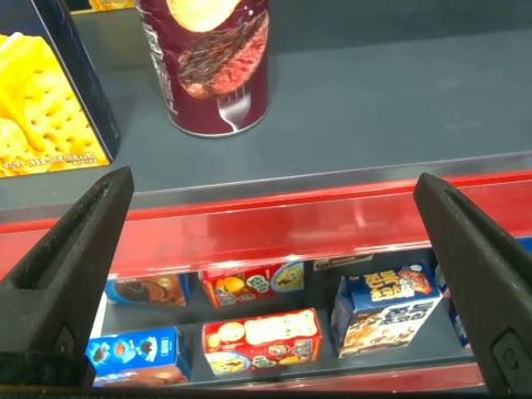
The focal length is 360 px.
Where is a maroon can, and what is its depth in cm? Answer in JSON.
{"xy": [206, 33], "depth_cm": 17.0}
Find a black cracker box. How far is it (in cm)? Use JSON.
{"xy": [2, 111], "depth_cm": 17.3}
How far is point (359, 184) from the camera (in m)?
0.193
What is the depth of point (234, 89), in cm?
19.4
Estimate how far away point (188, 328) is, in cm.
50.6
